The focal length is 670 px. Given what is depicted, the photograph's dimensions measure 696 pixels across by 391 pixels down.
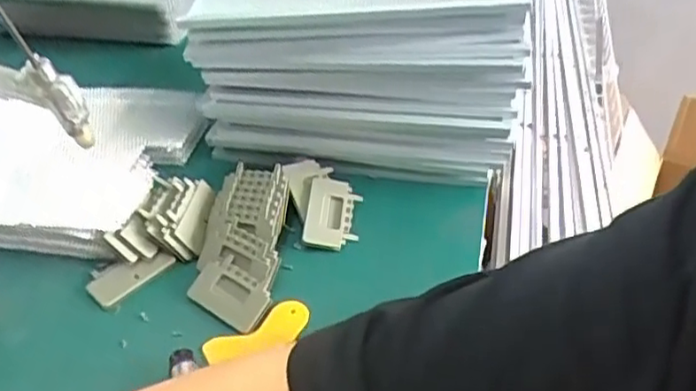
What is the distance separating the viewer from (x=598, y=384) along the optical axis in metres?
0.233

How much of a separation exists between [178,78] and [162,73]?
0.028m

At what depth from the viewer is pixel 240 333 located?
617 mm

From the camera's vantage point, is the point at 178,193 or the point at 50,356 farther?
the point at 178,193

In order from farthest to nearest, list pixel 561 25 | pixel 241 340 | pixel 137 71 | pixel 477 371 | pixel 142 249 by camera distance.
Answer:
pixel 137 71 > pixel 561 25 > pixel 142 249 > pixel 241 340 > pixel 477 371

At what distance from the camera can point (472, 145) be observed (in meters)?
0.704

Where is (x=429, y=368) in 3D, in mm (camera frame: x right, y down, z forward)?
(32, 68, 264)

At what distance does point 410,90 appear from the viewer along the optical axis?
67.4 cm

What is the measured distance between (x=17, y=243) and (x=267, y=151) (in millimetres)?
291

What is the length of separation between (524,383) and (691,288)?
6.7cm

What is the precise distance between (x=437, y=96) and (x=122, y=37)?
0.611 metres

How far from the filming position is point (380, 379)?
0.273 metres

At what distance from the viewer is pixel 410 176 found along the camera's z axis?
2.504 ft

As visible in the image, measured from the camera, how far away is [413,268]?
0.868m

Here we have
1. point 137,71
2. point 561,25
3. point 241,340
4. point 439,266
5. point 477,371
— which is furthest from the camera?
point 137,71

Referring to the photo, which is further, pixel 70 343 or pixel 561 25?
pixel 561 25

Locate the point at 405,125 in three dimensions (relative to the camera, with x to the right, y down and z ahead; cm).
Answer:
(6.1, -7.5, 71.3)

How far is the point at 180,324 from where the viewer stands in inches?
25.06

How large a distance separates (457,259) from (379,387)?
0.610 meters

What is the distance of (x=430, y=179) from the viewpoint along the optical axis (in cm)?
75.8

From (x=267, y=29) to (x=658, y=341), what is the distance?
509 millimetres

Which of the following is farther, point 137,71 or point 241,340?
point 137,71

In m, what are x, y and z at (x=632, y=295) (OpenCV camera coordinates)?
(0.100, 0.035, 0.235)
